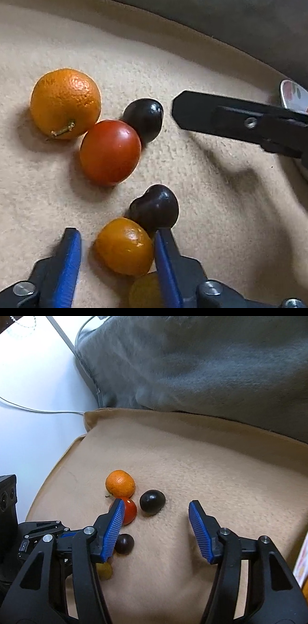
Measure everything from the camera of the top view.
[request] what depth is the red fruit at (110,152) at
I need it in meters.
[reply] It's roughly 0.128 m from the lens.
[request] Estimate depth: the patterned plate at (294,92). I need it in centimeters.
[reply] 32.0 cm.
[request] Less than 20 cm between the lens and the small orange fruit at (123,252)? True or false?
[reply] true
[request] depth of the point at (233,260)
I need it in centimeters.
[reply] 15.9 cm.
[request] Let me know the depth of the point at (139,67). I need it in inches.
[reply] Roughly 8.1 in.
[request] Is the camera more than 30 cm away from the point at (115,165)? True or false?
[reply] false
